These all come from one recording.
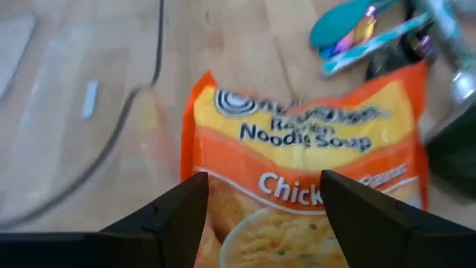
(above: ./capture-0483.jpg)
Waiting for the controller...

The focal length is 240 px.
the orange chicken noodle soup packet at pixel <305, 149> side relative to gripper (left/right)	right
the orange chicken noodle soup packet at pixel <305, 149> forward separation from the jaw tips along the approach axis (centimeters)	0.7
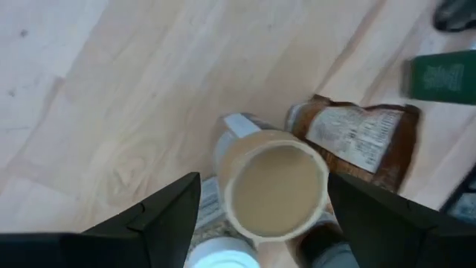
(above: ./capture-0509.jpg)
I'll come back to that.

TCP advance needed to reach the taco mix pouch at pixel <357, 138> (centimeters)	4.3
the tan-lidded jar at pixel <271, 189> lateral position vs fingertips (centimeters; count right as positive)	+0.5
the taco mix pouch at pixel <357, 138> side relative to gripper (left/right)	right
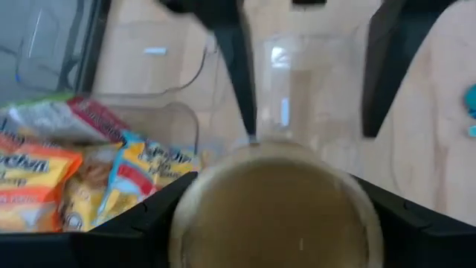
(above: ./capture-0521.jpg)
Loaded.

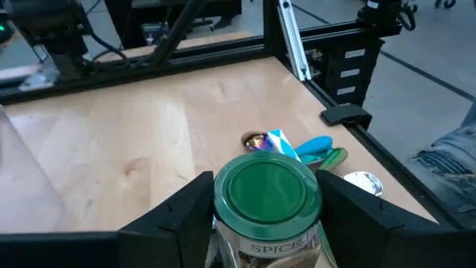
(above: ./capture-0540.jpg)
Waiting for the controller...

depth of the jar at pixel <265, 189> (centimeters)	9.1
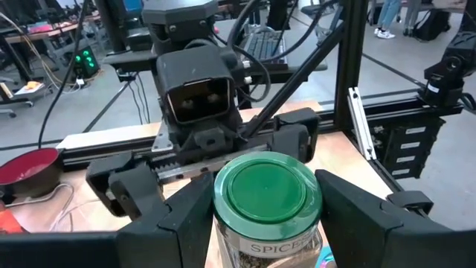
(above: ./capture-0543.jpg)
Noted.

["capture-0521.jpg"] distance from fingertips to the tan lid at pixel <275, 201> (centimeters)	4.3
